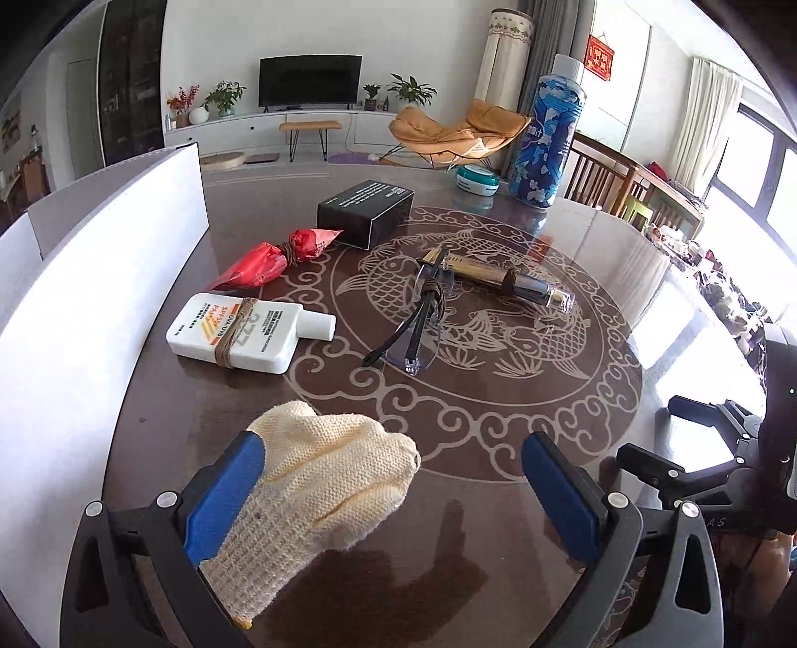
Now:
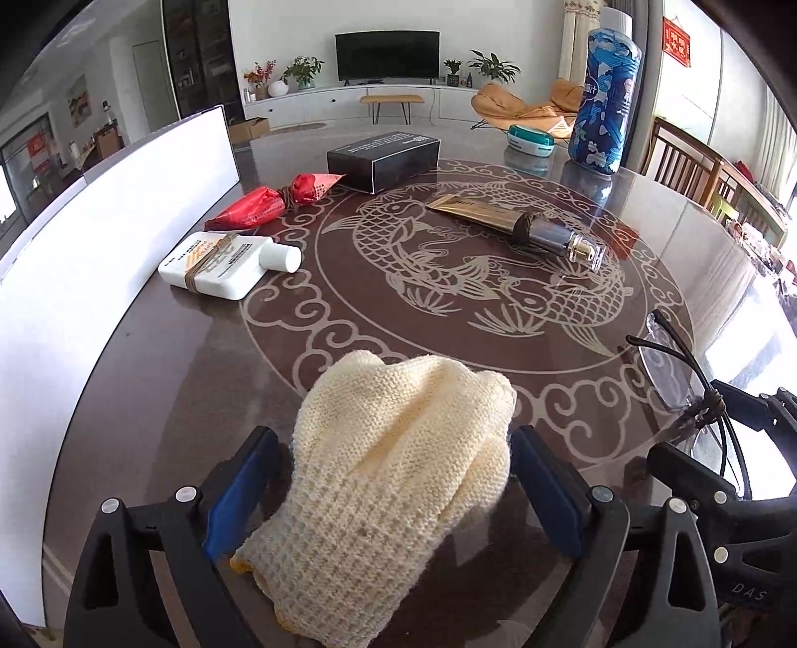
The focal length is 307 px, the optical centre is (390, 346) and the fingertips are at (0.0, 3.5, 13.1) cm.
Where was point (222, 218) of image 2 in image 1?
[234, 280]
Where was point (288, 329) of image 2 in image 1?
[353, 400]
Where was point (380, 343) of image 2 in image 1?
[439, 401]
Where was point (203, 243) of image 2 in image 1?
[215, 307]
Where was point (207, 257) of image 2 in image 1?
[234, 327]
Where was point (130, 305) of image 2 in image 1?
[129, 382]
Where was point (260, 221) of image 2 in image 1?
[266, 280]
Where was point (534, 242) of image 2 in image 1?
[517, 293]
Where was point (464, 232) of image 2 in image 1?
[459, 288]
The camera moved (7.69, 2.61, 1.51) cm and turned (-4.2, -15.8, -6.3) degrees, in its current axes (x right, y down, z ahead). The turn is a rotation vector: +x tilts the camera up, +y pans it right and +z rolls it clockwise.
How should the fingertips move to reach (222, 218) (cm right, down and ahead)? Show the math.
Same point in image 1: (234, 280)
Lens distortion: too large to triangulate
Depth ≈ 18.6 cm
Right of the camera ≈ -12.3 cm
Down from the camera ≈ -9.3 cm
From the fingertips = (right, down, depth) - fingertips = (-12.3, -9.3, 18.6) - (0.0, 3.5, 13.1) = (-12.3, -12.8, 5.5) cm
Would the fingertips close on that exact spot? no
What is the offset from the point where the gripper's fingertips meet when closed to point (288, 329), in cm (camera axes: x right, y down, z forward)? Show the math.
Same point in image 1: (353, 400)
Lens distortion: small
Without the rotation = (353, 400) rotated by (4.2, 15.8, 6.3) degrees = (434, 377)
Parallax in x = 434 - 288 = 146 px
Pixels from centre = 434 - 390 = 44 px
Depth = (focal length · move right - pixels from centre · move ahead) / parallax = (307 · 7.69 - 44 · 1.51) / 146 = (2360.83 - 66.44) / 146 = 2294.39 / 146 = 15.7 cm
Right of the camera ≈ -5.4 cm
Down from the camera ≈ -0.9 cm
From the fingertips = (right, down, depth) - fingertips = (-5.4, -0.9, 15.7) - (0.0, 3.5, 13.1) = (-5.4, -4.4, 2.6) cm
Would the fingertips close on that exact spot? no
